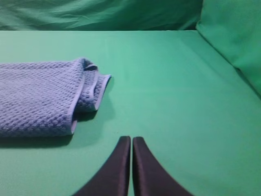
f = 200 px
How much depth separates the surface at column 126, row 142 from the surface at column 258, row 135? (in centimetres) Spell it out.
nineteen centimetres

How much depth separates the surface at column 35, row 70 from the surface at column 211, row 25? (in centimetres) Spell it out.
sixteen centimetres

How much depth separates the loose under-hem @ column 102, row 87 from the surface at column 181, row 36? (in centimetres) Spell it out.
twenty-three centimetres

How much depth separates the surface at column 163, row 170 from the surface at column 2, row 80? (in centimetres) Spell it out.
thirty-one centimetres

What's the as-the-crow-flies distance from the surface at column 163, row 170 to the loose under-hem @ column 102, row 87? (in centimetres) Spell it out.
thirty-two centimetres

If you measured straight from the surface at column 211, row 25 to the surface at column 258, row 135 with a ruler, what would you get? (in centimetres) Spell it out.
thirty-eight centimetres

